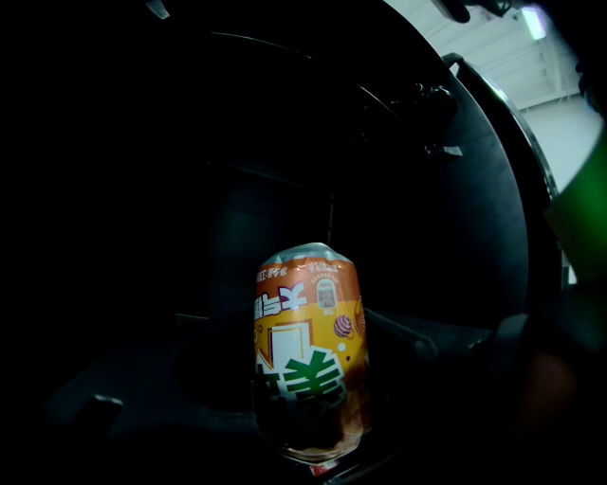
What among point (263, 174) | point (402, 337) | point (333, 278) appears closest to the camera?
point (402, 337)

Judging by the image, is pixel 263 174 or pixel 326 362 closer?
pixel 326 362

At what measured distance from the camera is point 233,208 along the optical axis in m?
0.246

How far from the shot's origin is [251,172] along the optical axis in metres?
0.261

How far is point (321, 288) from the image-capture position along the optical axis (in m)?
0.064

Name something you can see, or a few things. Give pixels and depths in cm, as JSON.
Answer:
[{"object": "orange-and-green aluminium drink can", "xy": [306, 332], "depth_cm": 5.6}]

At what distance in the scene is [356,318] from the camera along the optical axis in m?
0.065

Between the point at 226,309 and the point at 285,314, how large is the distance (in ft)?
0.750

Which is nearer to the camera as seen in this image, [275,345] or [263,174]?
[275,345]

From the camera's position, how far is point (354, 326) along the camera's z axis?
62mm

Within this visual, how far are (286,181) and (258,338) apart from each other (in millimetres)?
285

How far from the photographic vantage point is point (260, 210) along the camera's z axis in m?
0.263

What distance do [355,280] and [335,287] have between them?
0.018 metres

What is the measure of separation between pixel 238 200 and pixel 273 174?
0.090 metres

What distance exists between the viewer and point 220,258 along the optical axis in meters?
0.231

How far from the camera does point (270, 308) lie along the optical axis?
6.4cm

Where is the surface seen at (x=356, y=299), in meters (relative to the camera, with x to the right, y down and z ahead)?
(0.027, 0.031, 0.071)

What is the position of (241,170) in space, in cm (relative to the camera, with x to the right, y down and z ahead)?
(-12.5, -14.3, 25.3)
